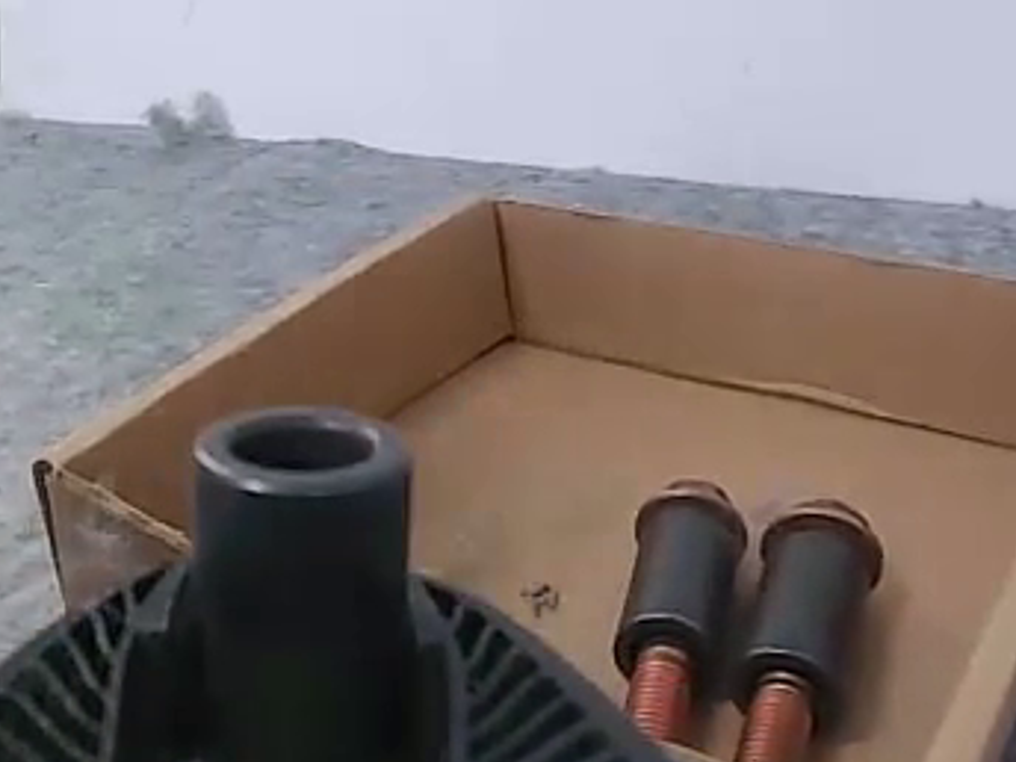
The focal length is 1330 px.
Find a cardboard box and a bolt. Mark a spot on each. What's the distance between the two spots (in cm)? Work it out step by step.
Cardboard box: at (568, 364), depth ≈ 32.8 cm
Bolt: at (692, 536), depth ≈ 23.5 cm
Difference in the image plane ≈ 2.9 cm
Depth difference = 32.8 − 23.5 = 9.3 cm
Distance = √(difference in the image plane² + depth difference²) = √(2.9² + 9.3²) = 9.7 cm
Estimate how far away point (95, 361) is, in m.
0.357
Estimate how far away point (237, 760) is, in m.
0.110
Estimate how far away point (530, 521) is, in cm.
27.1
